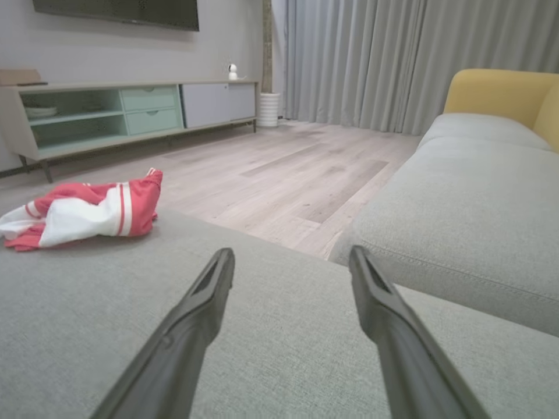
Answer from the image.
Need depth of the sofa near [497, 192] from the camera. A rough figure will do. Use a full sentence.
Judging by eye, the sofa near [497, 192] is 59cm from the camera.
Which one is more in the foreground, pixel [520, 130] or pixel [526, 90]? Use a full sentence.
In the comparison between pixel [520, 130] and pixel [526, 90], the closer to the camera is pixel [520, 130].
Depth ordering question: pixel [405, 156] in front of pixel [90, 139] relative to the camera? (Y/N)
N
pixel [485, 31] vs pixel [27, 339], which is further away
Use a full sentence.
From the camera's viewpoint, the farther of pixel [485, 31] and pixel [27, 339] is pixel [485, 31].
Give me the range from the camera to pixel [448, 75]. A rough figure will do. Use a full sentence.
In this image, the depth of pixel [448, 75] is roughly 296cm.
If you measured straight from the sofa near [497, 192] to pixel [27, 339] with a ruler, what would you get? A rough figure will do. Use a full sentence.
distance from the sofa near [497, 192] to pixel [27, 339] is roughly 78cm
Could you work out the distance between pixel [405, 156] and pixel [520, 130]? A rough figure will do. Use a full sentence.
The direct distance between pixel [405, 156] and pixel [520, 130] works out to 87cm.
